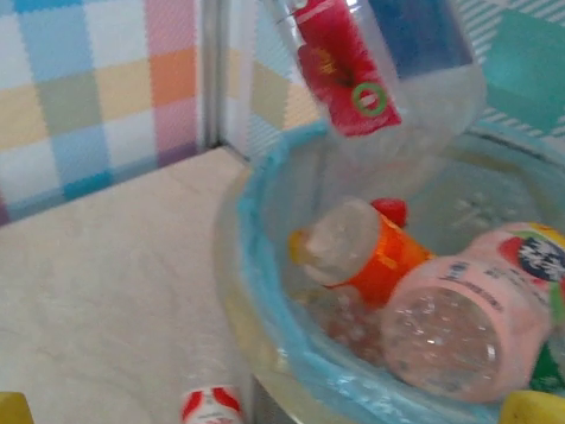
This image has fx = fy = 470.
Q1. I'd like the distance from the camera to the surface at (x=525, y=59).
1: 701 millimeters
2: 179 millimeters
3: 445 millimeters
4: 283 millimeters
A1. 3

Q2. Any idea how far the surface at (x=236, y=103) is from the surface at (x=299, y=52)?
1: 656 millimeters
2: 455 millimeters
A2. 1

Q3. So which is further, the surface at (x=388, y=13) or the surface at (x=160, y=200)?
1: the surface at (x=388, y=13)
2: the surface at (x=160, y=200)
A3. 2

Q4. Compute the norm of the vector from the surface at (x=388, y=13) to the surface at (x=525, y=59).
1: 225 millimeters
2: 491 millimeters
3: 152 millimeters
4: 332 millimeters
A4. 4

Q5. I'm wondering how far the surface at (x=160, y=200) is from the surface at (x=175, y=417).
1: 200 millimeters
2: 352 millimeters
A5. 2

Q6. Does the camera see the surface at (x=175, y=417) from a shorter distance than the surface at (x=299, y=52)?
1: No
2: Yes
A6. 1

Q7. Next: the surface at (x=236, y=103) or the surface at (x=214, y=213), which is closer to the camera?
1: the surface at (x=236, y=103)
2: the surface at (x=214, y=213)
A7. 2

